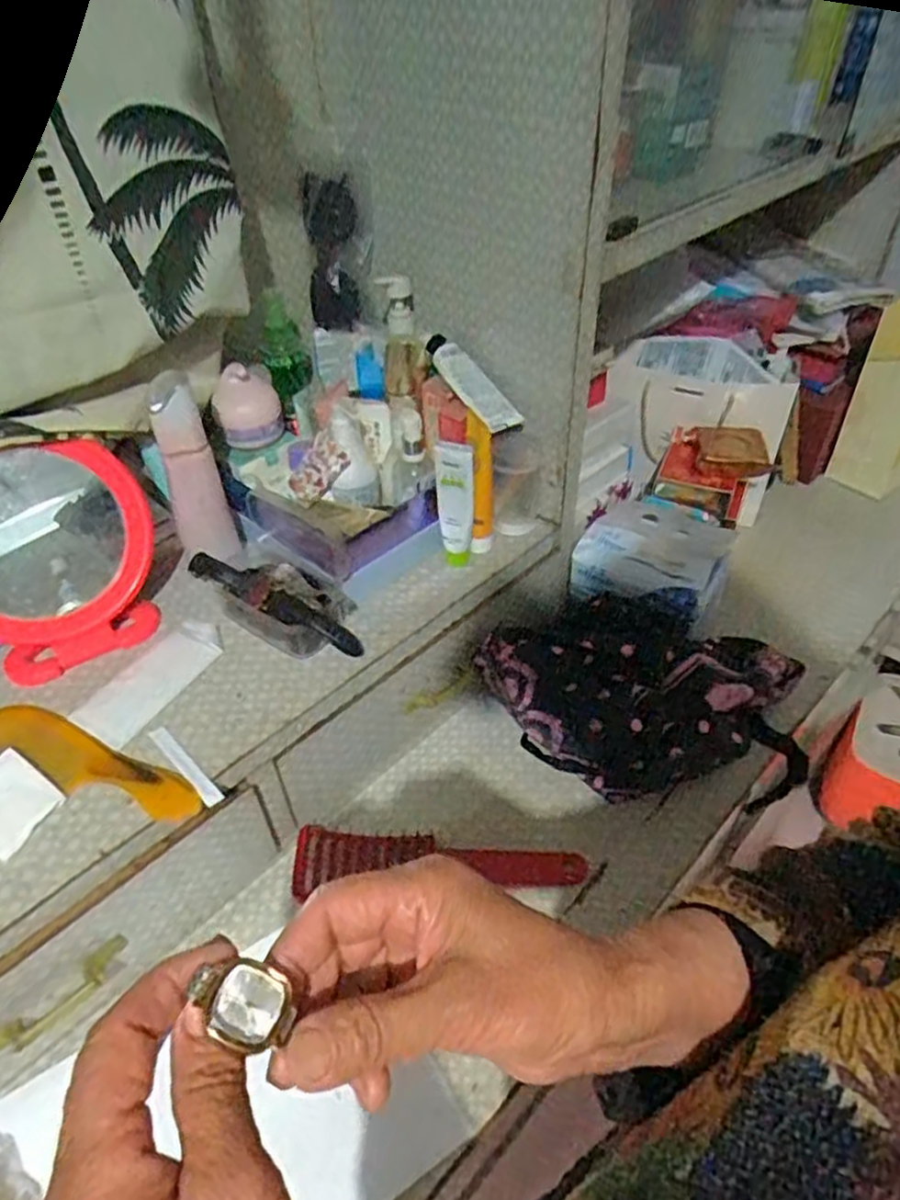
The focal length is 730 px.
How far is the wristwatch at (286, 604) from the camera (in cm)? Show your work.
Edge pixels: (187, 564), (364, 648)
Real span ≈ 17.3 cm
Span in pixels = sqrt((364 - 187)^2 + (648 - 564)^2) = 196 px
Distance from the camera = focal length * real span / span in pixels = 730 * 17.3 / 196 = 64.4 cm
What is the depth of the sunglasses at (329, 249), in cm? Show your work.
Edge pixels: (327, 177), (338, 330)
Real span ≈ 15.0 cm
Span in pixels = sqrt((338 - 327)^2 + (330 - 177)^2) = 153 px
Distance from the camera = focal length * real span / span in pixels = 730 * 15.0 / 153 = 71.6 cm
